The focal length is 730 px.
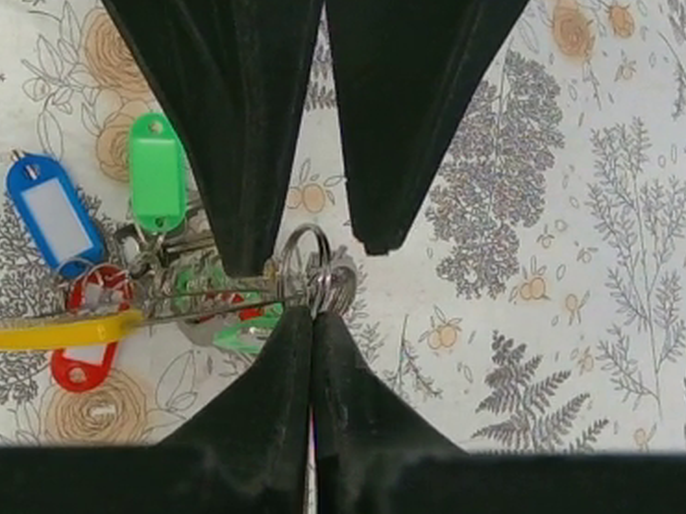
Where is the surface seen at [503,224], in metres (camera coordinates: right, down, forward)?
(0.081, -0.017, 0.368)

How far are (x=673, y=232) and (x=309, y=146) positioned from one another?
0.23 metres

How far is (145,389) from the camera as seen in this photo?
0.29 m

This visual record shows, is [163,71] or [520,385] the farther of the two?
[520,385]

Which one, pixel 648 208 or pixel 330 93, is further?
pixel 648 208

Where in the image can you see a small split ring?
(311, 265)

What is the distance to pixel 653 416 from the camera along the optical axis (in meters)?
0.41

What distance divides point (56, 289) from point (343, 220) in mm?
126

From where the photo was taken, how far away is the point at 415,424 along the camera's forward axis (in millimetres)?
89

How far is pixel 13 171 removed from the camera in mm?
265

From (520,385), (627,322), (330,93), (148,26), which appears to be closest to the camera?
(148,26)

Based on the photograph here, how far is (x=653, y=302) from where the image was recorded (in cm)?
41.3

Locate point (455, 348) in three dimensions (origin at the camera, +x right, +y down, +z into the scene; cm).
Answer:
(5.4, 4.4, 35.3)

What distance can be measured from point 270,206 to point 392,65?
0.04 metres

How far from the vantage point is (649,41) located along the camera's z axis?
42.0 centimetres

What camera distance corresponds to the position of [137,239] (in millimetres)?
287

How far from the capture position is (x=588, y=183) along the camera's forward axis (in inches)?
15.54

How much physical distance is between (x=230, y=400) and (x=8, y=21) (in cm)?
23.3
